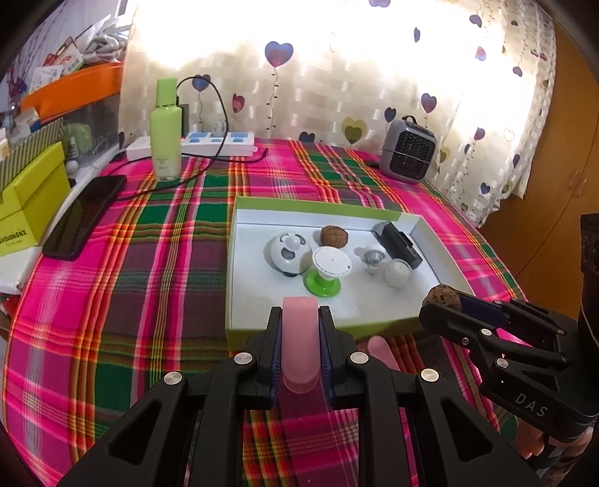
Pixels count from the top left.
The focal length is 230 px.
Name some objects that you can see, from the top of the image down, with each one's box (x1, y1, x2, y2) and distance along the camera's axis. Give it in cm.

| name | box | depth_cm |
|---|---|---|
| light green bottle | [150, 78, 182, 181] | 22.5 |
| gray portable heater | [379, 116, 437, 184] | 39.5 |
| white power strip | [127, 132, 255, 161] | 36.2 |
| white shallow box | [226, 197, 474, 351] | 20.1 |
| white round toy | [270, 232, 312, 277] | 20.2 |

